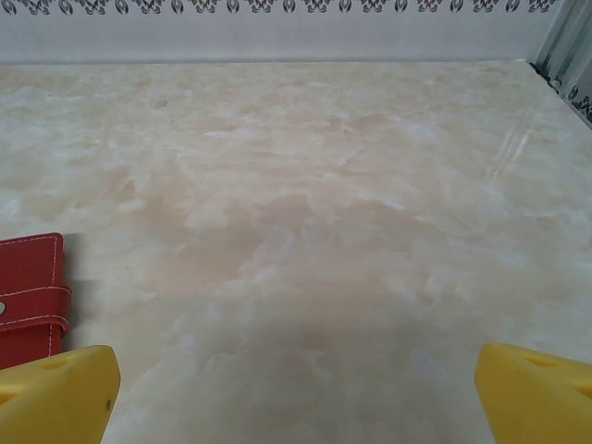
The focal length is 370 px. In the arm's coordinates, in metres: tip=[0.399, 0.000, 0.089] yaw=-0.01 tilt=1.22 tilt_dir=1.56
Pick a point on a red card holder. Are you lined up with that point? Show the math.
Red card holder: pixel (35, 296)
Where the gripper would land if lowered vertically: (300, 443)
Gap right in the image ≈ -0.131 m
Gap up in the image ≈ 0.061 m
Image right, in the arm's axes = (cos(yaw), sin(yaw)) = (cos(-0.01), sin(-0.01)) = (1.000, -0.010)
Image up, in the arm's axes = (-sin(yaw), cos(yaw)) = (0.010, 1.000)
Move = gap right × image right + gap up × image up = -0.131 × (1.000, -0.010) + 0.061 × (0.010, 1.000) = (-0.130, 0.062) m
Goal = tip + move = (0.399, 0.000) + (-0.130, 0.062) = (0.269, 0.062) m
Length of the move = √((-0.130)² + 0.062²) = 0.144 m
Lined up (within 0.02 m)? 0.144 ≥ 0.02, so no
